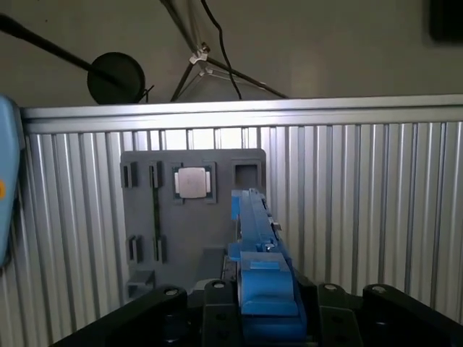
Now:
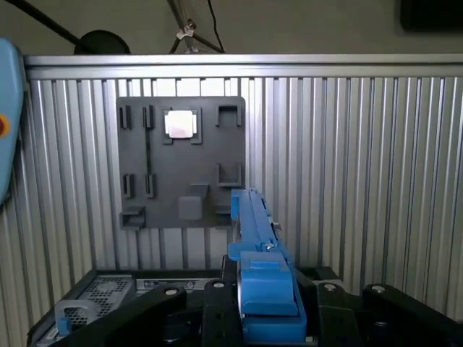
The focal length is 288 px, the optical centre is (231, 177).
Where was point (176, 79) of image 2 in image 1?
[186, 130]
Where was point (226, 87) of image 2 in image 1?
[243, 138]
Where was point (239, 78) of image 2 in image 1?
[258, 127]
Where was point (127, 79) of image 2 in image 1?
[133, 131]
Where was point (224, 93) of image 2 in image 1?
[242, 145]
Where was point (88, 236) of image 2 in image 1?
[93, 302]
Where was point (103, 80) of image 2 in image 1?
[106, 133]
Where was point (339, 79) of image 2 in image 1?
[375, 126]
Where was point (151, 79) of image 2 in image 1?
[159, 131]
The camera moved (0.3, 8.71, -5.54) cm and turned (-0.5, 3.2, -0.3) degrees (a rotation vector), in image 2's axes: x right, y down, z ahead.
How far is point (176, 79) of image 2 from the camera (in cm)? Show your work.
Match in image 1: (186, 130)
Lens distortion: small
Without the rotation = (186, 130) rotated by (0.5, -3.2, 0.3) degrees = (170, 127)
Shift in y = 127 - 79 = 48 px
Pixels from centre = 127 - 177 = -50 px
Depth = (focal length × move down - pixels from centre × move ahead) / shift = (288 × 8.71 - (-50) × (-5.54)) / 48 = (2508.48 - 277) / 48 = 2231.48 / 48 = 46.5 cm
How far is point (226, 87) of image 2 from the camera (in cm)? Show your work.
Match in image 1: (243, 138)
Lens distortion: small
Without the rotation = (243, 138) rotated by (0.5, -3.2, 0.3) degrees = (227, 135)
Shift in y = 135 - 87 = 48 px
Pixels from centre = 135 - 177 = -42 px
Depth = (focal length × move down - pixels from centre × move ahead) / shift = (288 × 8.71 - (-42) × (-5.54)) / 48 = (2508.48 - 232.68) / 48 = 2275.8 / 48 = 47.4 cm
